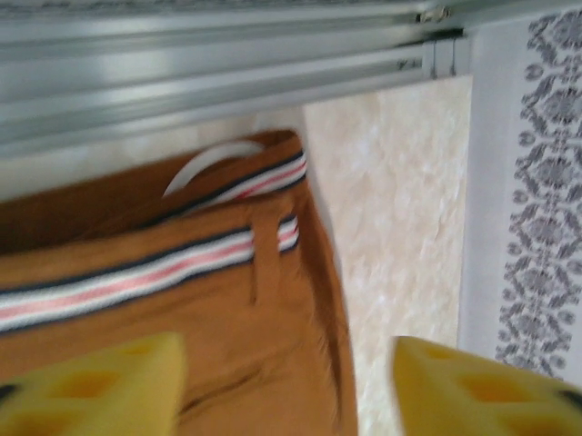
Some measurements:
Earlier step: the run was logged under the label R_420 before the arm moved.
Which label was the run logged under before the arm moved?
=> R_420
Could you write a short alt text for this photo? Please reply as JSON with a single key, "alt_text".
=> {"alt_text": "Brown fabric item with a striped band lying on a pale surface, seen between two blurry gripper fingers"}
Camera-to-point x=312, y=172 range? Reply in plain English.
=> Relative to the camera, point x=312, y=172 sits at a depth of 26.3 cm.
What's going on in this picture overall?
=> A brown fabric item with a striped band lies on a pale, mottled surface, beside a greyish metallic-looking frame at the top. A strip with an ornate grey pattern on white runs down the right side. Two blurry gripper fingers poke in from the bottom edge.
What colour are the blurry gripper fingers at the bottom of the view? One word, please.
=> Yellow
